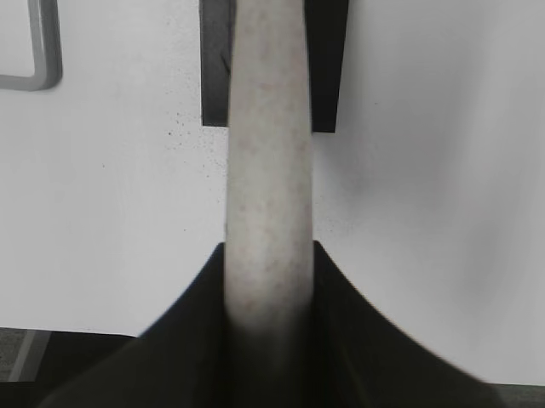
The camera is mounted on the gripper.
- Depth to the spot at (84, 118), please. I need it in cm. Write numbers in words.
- twenty-five centimetres
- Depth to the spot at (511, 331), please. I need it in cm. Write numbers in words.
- thirty centimetres
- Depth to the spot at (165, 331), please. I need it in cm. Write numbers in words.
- eight centimetres
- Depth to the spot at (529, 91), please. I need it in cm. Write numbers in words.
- twenty-four centimetres
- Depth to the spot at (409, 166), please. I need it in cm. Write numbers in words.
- twenty-six centimetres
